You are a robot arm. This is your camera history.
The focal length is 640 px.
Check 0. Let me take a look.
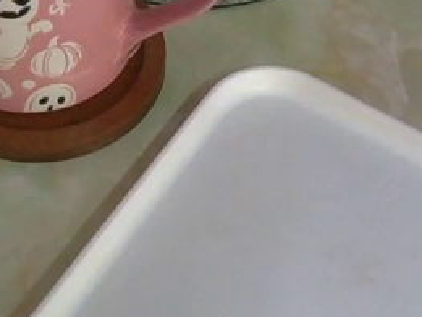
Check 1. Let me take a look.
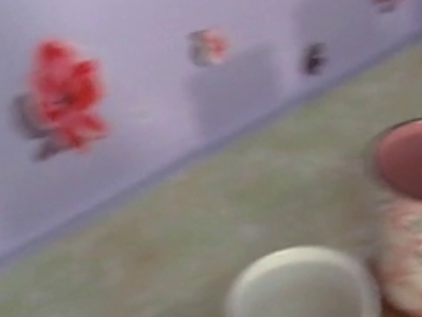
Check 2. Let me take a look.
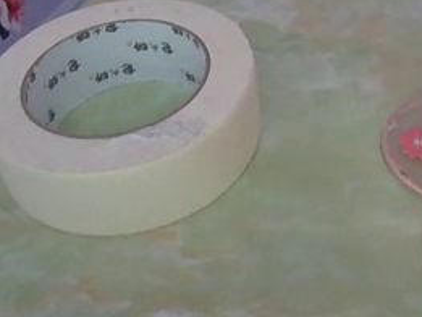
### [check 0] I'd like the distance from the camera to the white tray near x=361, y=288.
About 25 centimetres.

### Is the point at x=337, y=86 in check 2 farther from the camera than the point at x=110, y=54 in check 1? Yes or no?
No.

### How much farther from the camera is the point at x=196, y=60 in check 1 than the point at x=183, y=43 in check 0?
34 centimetres.

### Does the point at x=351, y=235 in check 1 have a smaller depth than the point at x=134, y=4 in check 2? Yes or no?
No.

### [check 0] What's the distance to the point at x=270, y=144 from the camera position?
About 28 centimetres.

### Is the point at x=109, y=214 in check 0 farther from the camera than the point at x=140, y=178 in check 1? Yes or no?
No.

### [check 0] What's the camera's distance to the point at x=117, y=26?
About 25 centimetres.

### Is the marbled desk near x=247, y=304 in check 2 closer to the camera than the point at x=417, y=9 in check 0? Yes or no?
Yes.

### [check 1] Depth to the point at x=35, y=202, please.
About 62 centimetres.

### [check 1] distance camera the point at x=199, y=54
About 65 centimetres.

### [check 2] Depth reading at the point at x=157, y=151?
About 23 centimetres.

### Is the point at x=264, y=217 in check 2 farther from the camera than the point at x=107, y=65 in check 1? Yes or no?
No.

